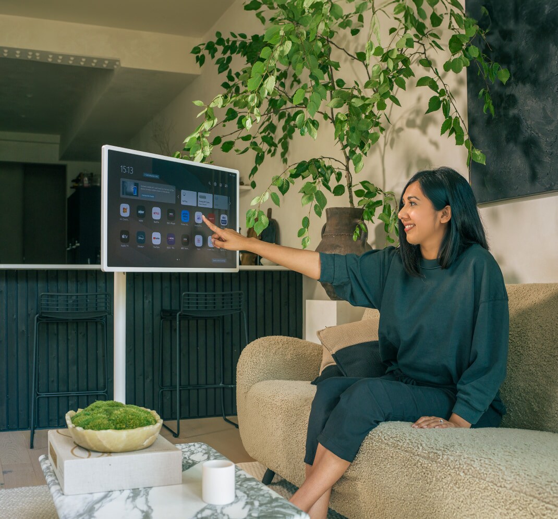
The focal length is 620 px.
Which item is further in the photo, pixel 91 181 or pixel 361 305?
pixel 91 181

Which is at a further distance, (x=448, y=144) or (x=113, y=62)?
(x=113, y=62)

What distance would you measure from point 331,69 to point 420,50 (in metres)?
0.59

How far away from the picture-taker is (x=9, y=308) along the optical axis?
3.87 meters

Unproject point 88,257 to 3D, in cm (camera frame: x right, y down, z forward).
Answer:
(-259, -3, 841)

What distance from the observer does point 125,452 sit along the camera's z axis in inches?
51.3

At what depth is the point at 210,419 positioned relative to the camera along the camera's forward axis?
4133 millimetres

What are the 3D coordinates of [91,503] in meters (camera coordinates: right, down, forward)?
(-0.36, 0.47, 1.19)

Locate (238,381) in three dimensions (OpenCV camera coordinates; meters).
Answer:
(-0.17, 0.51, 2.57)

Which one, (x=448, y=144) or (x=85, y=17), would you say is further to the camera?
(x=85, y=17)

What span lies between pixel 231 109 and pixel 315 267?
1.53 metres

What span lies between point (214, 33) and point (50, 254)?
5319mm

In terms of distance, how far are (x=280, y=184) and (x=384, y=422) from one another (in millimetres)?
1506

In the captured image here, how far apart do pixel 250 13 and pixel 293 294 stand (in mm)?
2280

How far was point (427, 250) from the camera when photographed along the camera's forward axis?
76.0 inches

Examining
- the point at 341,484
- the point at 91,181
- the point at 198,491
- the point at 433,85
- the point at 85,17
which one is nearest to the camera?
the point at 198,491

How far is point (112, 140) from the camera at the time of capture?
8914 millimetres

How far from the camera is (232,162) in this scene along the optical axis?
5.55 m

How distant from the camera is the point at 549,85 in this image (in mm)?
2180

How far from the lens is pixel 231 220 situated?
210 cm

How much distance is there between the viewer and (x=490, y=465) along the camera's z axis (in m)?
1.31

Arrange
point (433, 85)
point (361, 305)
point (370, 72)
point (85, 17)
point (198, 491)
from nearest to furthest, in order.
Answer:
point (198, 491)
point (361, 305)
point (433, 85)
point (370, 72)
point (85, 17)

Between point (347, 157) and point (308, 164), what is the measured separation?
0.30 metres
